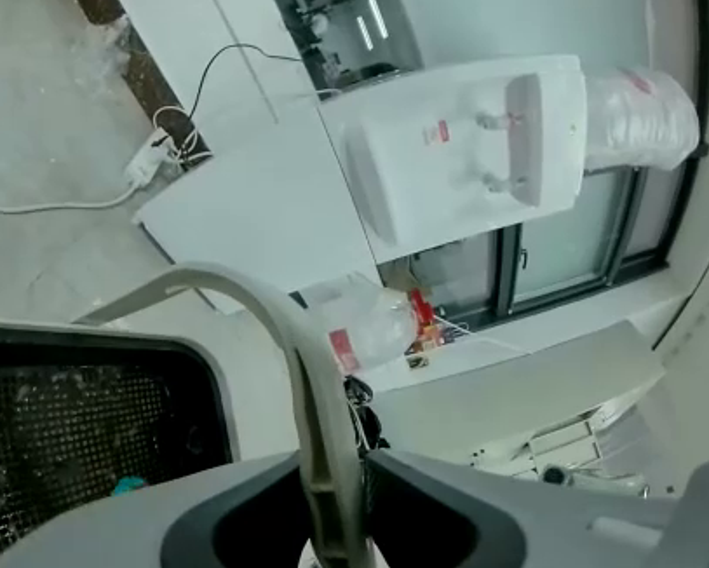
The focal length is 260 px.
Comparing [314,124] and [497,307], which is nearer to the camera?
[314,124]

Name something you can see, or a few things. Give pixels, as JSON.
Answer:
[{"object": "small teal scrap", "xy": [129, 486]}, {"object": "white water dispenser", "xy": [478, 147]}]

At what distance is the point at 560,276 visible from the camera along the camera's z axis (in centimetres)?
148.8

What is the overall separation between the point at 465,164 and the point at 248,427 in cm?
73.0

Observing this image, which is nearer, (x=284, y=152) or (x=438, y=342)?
(x=284, y=152)

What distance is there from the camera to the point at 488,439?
108.9cm

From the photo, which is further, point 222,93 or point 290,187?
point 222,93

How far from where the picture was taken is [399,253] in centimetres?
51.8

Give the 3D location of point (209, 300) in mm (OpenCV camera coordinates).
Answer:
(-325, 31, 543)

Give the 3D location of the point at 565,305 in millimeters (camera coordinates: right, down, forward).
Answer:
(1404, 103, 1509)

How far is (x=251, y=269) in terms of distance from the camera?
0.508 meters

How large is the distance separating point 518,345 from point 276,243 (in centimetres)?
153.4

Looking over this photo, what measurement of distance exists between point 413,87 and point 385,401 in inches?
57.10

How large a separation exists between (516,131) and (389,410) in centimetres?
138.8

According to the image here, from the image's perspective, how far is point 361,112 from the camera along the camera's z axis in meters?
0.356

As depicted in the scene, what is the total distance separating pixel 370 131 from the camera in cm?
37.0

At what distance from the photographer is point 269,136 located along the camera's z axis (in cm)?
36.3

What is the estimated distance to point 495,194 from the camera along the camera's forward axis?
0.463m
